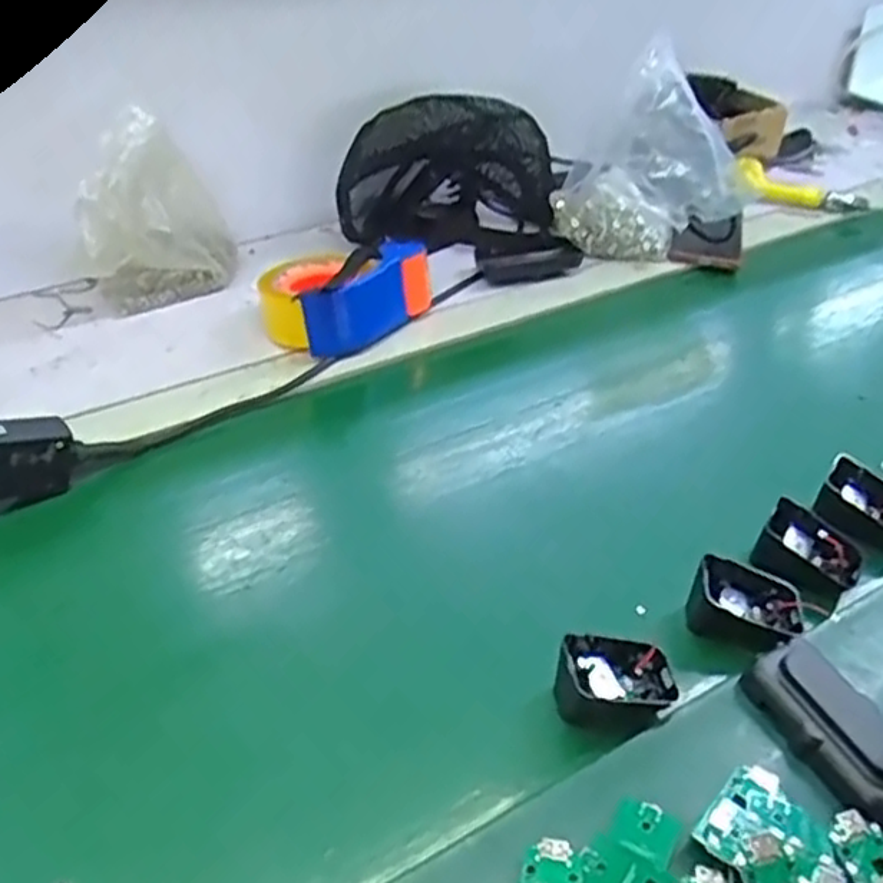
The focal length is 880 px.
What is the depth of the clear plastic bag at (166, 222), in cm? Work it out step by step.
Endpoints: (130, 108), (209, 293)
True size ≈ 18.8 cm
Size in pixels = sqrt((209 - 130)^2 + (293 - 108)^2) = 201 px
Depth = focal length * true size / size in pixels = 880 * 18.8 / 201 = 82.3 cm
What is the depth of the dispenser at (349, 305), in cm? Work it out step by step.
Endpoints: (262, 319), (431, 287)
True size ≈ 16.0 cm
Size in pixels = sqrt((431 - 262)^2 + (319 - 287)^2) = 172 px
Depth = focal length * true size / size in pixels = 880 * 16.0 / 172 = 81.9 cm
